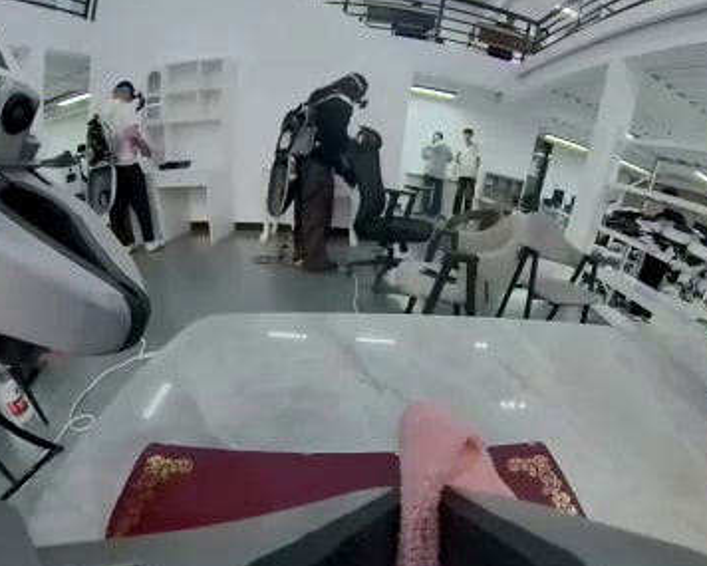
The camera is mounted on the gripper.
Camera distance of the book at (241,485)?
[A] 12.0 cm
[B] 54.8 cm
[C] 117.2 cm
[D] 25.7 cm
A

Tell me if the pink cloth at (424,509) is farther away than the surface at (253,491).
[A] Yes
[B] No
B

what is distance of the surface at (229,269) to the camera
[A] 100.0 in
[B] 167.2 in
A

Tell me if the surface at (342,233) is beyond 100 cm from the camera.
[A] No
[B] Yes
B

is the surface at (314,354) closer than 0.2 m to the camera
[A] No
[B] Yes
A

